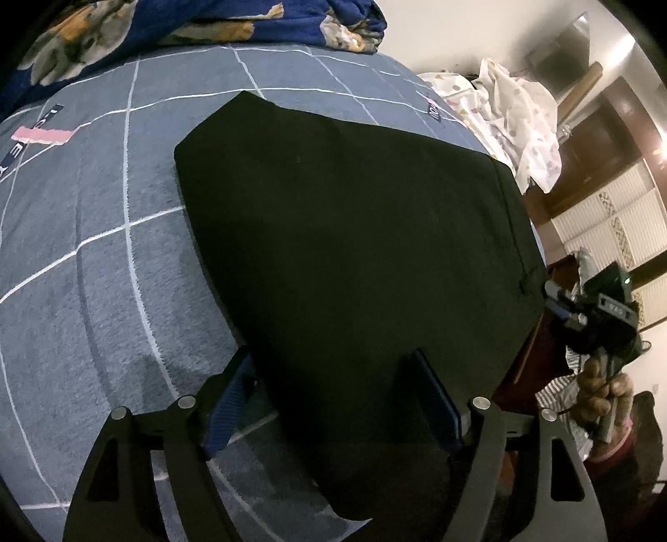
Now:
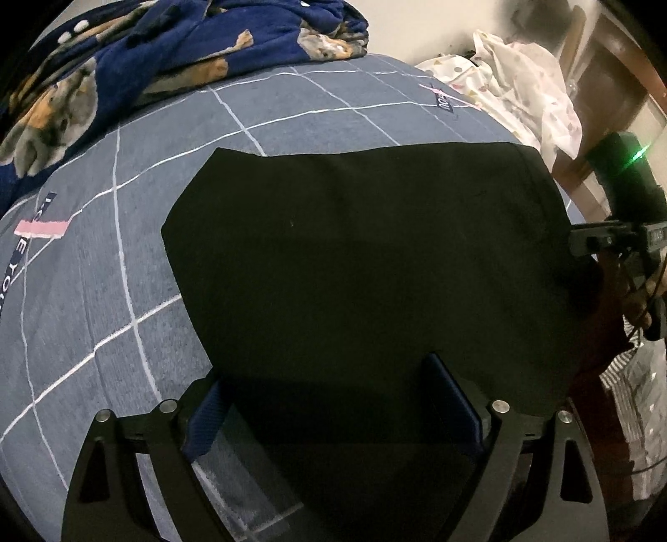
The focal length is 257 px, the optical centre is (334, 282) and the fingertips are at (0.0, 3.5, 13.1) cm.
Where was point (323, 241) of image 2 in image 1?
[318, 186]
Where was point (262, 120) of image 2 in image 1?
[274, 85]
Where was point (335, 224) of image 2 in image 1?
[329, 177]
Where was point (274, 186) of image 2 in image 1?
[285, 136]
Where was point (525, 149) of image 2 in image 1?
[500, 164]
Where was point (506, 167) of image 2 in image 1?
[482, 174]
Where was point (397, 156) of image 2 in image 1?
[391, 136]
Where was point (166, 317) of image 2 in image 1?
[161, 224]
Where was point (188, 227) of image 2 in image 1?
[204, 151]
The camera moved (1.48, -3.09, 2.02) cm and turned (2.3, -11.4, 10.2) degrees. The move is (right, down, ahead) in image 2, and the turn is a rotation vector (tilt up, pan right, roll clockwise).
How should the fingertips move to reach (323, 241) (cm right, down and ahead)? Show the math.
Match in image 1: (318, 186)
Lens distortion: too large to triangulate
Estimated depth: about 12.2 cm
Right of the camera = (x - centre x) * depth / focal length = (323 - 334) * 12.2 / 257 = -0.5 cm
Down from the camera = (y - centre y) * depth / focal length = (241 - 282) * 12.2 / 257 = -1.9 cm
Offset = (right, down, depth) - fingertips = (-0.5, -1.9, 12.2) - (0.0, 3.5, 13.1) = (-0.5, -5.4, -0.9) cm
Would the fingertips close on that exact spot? no
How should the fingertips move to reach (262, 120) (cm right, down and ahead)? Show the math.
Match in image 1: (274, 85)
Lens distortion: too large to triangulate
Estimated depth: about 20.2 cm
Right of the camera: about -6.8 cm
Down from the camera: about -15.4 cm
Offset = (right, down, depth) - fingertips = (-6.8, -15.4, 20.2) - (0.0, 3.5, 13.1) = (-6.8, -18.9, 7.1) cm
Would the fingertips close on that exact spot? no
